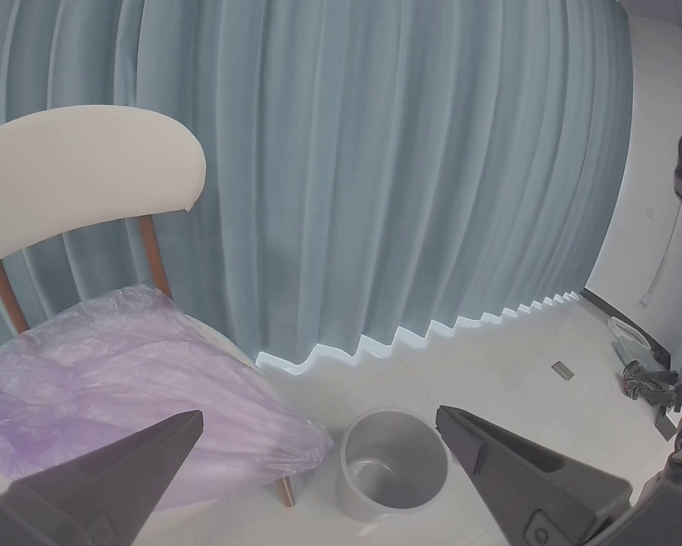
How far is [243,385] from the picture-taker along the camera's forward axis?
9.91 inches

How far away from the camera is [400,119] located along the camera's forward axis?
668 mm

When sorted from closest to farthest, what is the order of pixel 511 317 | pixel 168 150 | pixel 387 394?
pixel 168 150 → pixel 387 394 → pixel 511 317

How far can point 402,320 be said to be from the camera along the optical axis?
1041 millimetres

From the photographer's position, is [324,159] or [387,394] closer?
[324,159]

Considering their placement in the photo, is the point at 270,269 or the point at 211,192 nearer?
the point at 211,192

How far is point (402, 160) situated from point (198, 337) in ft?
2.30

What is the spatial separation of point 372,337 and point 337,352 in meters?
0.15

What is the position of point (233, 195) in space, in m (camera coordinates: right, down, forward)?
(-0.237, -0.176, 0.512)

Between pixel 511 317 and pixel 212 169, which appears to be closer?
pixel 212 169

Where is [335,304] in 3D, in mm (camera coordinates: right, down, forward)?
(-16, 102, 817)

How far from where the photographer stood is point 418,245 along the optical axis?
77.6 cm

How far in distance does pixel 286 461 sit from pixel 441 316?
107.3cm

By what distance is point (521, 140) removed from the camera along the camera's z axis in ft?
2.66

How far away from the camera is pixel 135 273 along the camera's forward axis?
47.9 centimetres

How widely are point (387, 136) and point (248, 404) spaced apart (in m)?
0.64

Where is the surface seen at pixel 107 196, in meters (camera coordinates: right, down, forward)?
(-0.353, -0.126, 0.276)

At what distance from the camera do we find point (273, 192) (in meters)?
0.60

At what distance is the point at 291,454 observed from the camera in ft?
0.62

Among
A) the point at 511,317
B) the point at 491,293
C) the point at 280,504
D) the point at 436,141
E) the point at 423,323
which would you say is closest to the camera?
the point at 280,504

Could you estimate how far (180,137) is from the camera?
299 millimetres

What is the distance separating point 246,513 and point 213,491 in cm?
47.6

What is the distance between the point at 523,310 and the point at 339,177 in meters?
1.57
